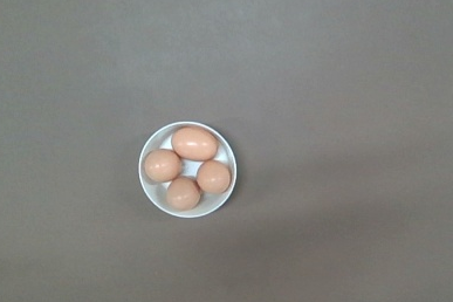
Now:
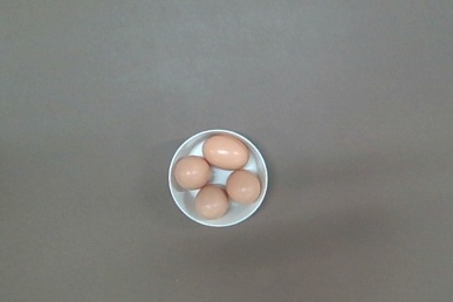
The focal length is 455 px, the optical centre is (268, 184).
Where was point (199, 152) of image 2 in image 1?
[168, 145]
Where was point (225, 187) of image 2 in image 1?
[195, 179]
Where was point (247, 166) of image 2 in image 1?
[217, 157]
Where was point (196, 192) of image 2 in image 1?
[167, 184]
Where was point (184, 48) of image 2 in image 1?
[148, 43]
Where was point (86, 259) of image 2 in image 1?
[65, 256]
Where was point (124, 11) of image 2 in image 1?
[87, 9]
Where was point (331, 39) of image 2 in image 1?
[294, 26]
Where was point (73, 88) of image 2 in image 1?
[41, 88]
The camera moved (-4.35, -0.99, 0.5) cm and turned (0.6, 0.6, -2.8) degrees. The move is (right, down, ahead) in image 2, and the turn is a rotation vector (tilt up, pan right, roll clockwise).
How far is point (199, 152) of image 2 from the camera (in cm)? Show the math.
Match in image 1: (168, 145)
Lens distortion: small
Without the rotation = (168, 145) rotated by (-0.6, -0.6, 2.8) degrees = (165, 145)
Shift in x = 165 − 199 = -34 px
Pixels from centre = 165 − 268 = -103 px
Depth = (focal length × move right − pixels from centre × move ahead) ÷ shift = (455 × (-4.35) − (-103) × 0.5) ÷ (-34) = (-1979.25 − (-51.5)) ÷ (-34) = -1927.75 ÷ (-34) = 56.7 cm
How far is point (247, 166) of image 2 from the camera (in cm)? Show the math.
Match in image 1: (217, 157)
Lens distortion: small
Without the rotation = (217, 157) rotated by (-0.6, -0.6, 2.8) degrees = (213, 159)
Shift in x = 213 − 247 = -34 px
Pixels from centre = 213 − 268 = -55 px
Depth = (focal length × move right − pixels from centre × move ahead) ÷ shift = (455 × (-4.35) − (-55) × 0.5) ÷ (-34) = (-1979.25 − (-27.5)) ÷ (-34) = -1951.75 ÷ (-34) = 57.4 cm
